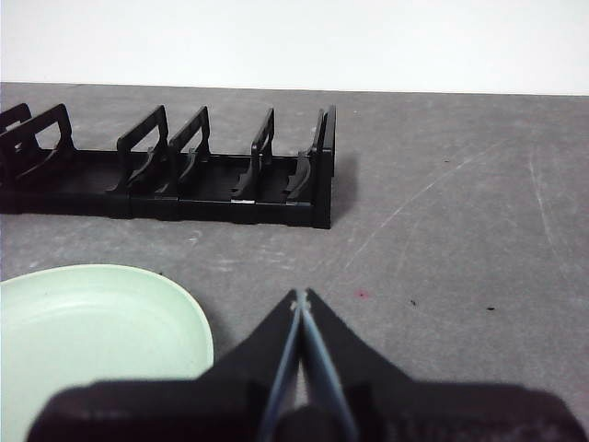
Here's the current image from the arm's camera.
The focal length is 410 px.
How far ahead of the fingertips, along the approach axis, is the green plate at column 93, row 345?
Roughly 4.2 in ahead of the tips.

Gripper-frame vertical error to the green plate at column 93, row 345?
You'd move 4.0 in down.

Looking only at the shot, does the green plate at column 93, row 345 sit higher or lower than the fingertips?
The green plate at column 93, row 345 is lower in the shot.

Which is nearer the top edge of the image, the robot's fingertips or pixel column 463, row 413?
The robot's fingertips are nearer the top of the image than pixel column 463, row 413.

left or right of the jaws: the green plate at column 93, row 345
Left, as far as I can tell.

